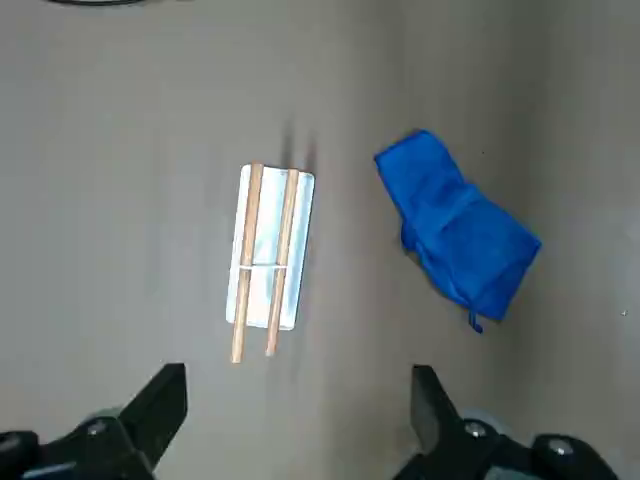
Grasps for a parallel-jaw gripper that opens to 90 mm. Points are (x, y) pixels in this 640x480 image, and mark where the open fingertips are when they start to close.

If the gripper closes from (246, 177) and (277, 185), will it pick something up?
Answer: No

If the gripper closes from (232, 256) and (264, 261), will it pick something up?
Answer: Yes

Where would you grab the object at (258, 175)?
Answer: [[232, 258], [263, 262]]

